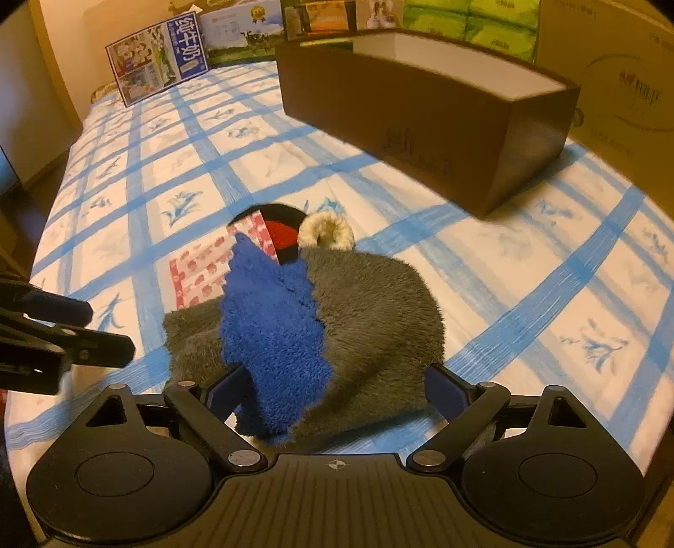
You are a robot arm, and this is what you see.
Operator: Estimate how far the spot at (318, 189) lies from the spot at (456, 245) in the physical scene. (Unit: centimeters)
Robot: Approximately 14.0 centimeters
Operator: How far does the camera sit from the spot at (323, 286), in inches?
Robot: Approximately 6.2 inches
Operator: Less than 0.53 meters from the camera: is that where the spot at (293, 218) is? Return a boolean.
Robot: True
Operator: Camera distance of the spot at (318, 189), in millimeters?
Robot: Approximately 296 millimeters
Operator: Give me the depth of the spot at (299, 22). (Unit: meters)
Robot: Approximately 0.599 meters
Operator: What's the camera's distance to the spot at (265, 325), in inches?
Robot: Approximately 5.7 inches
